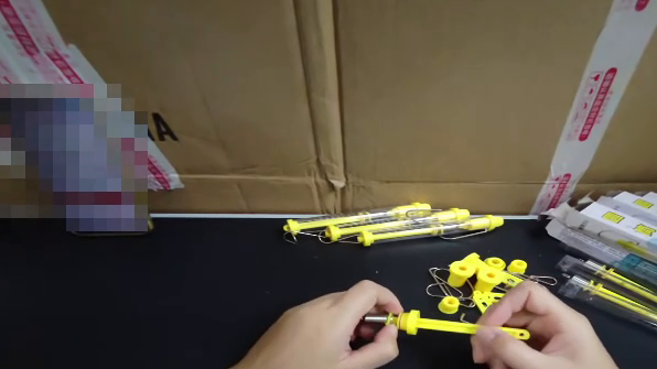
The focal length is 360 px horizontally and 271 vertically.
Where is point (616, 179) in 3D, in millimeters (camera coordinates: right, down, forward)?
(333, -13, 383)

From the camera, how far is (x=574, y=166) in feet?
1.24

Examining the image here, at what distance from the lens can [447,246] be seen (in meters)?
0.37

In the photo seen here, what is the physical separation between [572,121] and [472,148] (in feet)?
0.32

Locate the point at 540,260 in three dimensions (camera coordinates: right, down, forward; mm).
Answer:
(219, 98, 330)

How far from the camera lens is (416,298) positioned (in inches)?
11.61

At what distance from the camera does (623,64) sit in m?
0.32

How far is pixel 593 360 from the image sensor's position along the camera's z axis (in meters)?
0.16

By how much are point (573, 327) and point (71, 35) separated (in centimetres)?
43.8

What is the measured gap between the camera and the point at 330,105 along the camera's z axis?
364 millimetres

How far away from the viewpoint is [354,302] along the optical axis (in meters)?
0.21

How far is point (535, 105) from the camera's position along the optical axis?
0.35m

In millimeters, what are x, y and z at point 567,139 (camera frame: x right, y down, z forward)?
(244, -63, 360)

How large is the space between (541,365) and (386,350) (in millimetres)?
94

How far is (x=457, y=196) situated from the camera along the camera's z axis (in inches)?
16.40

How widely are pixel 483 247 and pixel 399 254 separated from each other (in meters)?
0.10
